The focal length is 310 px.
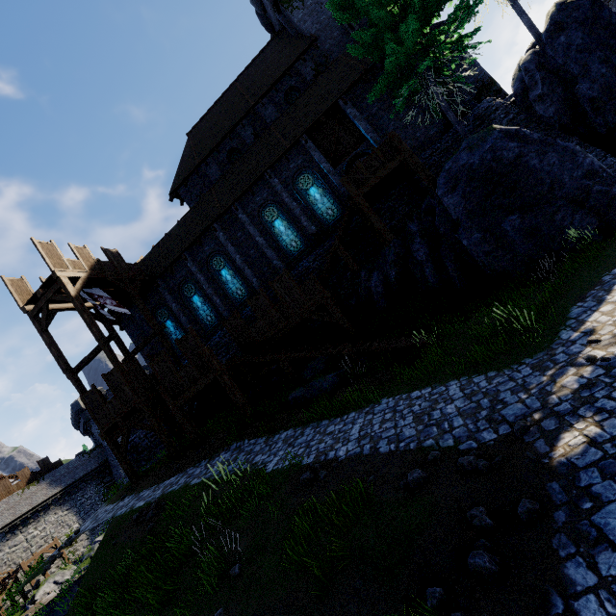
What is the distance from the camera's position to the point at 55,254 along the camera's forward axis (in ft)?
54.1

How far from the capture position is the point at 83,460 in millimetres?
41375

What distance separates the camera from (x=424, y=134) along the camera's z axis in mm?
17281

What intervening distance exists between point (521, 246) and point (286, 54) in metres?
21.5

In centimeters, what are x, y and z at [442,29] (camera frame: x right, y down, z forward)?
(586, -1217, 1345)

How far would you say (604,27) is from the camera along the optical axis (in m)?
13.2

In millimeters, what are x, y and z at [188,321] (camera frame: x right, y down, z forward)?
(-8468, 986, 21766)

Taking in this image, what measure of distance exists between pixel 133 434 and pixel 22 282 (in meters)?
12.7

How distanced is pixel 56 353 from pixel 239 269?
36.0 ft

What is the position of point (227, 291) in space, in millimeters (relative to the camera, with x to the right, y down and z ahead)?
(-5545, -1162, 21250)

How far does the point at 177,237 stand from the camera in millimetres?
22703

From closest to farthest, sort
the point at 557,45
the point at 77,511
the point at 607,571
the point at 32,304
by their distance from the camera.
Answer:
the point at 607,571 < the point at 557,45 < the point at 32,304 < the point at 77,511

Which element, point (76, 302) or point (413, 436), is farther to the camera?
point (76, 302)

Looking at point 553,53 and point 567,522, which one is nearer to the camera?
point 567,522

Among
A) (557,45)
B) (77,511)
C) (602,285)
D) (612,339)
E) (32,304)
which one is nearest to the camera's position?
(612,339)

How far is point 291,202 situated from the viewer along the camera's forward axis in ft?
62.8

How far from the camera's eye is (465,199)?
1325 cm

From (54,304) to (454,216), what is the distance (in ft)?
72.6

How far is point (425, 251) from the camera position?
15.9 meters

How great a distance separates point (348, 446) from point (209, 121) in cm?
2829

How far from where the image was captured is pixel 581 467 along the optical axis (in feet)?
12.8

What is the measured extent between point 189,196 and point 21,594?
2457cm

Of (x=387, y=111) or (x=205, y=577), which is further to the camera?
(x=387, y=111)
